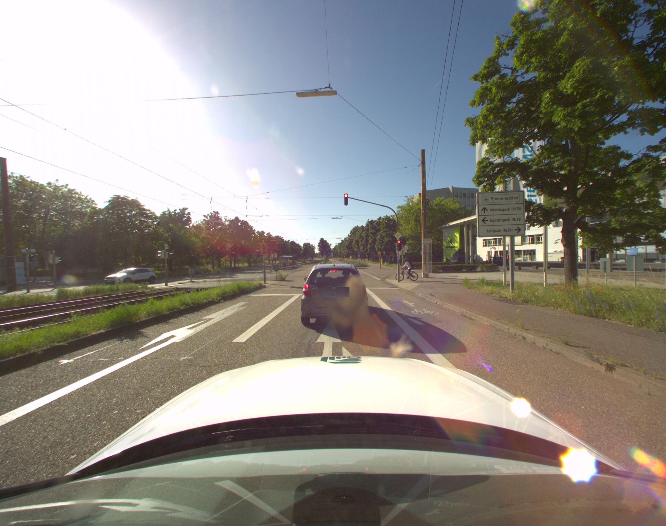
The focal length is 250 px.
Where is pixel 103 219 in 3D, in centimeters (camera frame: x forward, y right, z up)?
(3637, -3422, 610)

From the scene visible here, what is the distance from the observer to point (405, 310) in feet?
26.0

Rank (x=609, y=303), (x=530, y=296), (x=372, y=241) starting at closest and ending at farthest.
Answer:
(x=609, y=303) < (x=530, y=296) < (x=372, y=241)

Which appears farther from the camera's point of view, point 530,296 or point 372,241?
point 372,241

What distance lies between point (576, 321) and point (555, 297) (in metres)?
2.23

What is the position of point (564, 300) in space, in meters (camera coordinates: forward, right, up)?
(7.45, 6.79, -1.15)

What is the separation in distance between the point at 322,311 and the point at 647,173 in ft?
36.5

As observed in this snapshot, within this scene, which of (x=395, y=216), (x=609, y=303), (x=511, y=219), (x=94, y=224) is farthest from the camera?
(x=395, y=216)

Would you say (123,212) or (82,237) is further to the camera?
(123,212)

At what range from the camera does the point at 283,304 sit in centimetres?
929

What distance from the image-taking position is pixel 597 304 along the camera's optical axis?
6.39 metres

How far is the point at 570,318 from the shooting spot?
241 inches

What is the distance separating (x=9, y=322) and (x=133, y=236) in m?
36.8

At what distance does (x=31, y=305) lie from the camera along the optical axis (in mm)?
10279

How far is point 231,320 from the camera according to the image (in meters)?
6.72

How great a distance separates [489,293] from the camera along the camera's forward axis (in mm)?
10930

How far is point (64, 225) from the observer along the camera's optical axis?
4246 centimetres

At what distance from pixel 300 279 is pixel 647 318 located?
67.0ft

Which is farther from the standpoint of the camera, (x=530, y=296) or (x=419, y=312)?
(x=530, y=296)

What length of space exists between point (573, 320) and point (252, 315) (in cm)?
825

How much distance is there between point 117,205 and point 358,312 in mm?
46991

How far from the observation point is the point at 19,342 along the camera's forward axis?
4.17m

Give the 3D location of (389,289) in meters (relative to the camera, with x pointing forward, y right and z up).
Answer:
(14.30, 2.95, -1.58)
